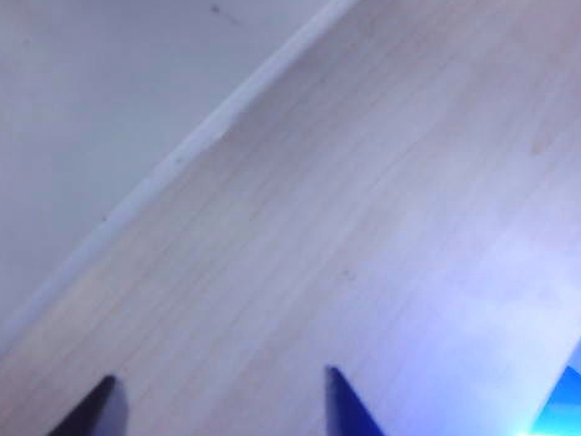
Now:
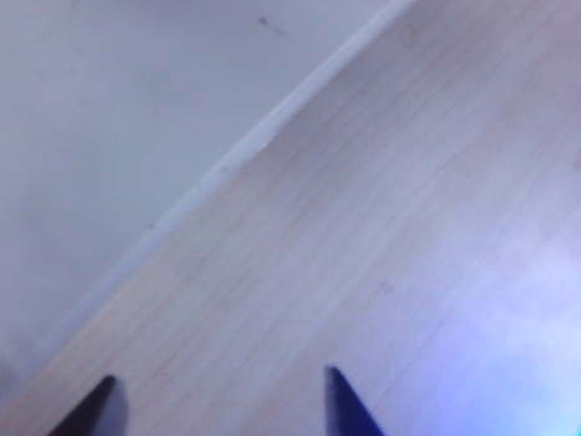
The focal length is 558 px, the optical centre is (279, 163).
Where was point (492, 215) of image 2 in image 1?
[452, 201]
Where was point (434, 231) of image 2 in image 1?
[396, 218]
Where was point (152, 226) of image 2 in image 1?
[106, 216]
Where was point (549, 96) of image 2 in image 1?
[505, 84]
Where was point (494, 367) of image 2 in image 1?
[455, 350]
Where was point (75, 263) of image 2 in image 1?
[27, 256]
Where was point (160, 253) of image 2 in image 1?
[121, 247]
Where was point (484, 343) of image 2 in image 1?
[445, 327]
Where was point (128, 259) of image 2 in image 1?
[82, 251]
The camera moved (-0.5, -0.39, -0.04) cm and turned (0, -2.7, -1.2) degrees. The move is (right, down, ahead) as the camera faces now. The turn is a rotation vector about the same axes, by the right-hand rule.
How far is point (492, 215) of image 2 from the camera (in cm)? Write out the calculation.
Match in image 1: (452, 201)
Lens distortion: small
With the camera's turn undone = (452, 201) rotated by (0, 2.7, 1.2) degrees = (480, 206)
Disparity in x = 480 − 492 = -12 px
Pixels from centre = 480 − 279 = 201 px
Depth = (focal length × move right − pixels from centre × move ahead) / disparity = (558 × (-0.5) − 201 × (-0.04)) / (-12) = (-279 − (-8.04)) / (-12) = -270.96 / (-12) = 22.6 cm
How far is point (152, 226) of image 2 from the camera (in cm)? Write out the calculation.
Match in image 1: (106, 216)
Lens distortion: small
With the camera's turn undone = (106, 216) rotated by (0, 2.7, 1.2) degrees = (133, 212)
Disparity in x = 133 − 152 = -19 px
Pixels from centre = 133 − 279 = -146 px
Depth = (focal length × move right − pixels from centre × move ahead) / disparity = (558 × (-0.5) − (-146) × (-0.04)) / (-19) = (-279 − 5.84) / (-19) = -284.84 / (-19) = 15.0 cm
